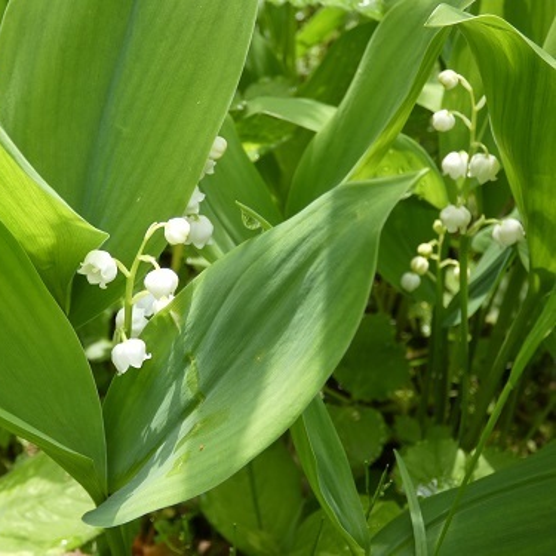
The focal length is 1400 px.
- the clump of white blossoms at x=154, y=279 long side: 6.3 cm
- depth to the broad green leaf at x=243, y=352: 33.3 cm
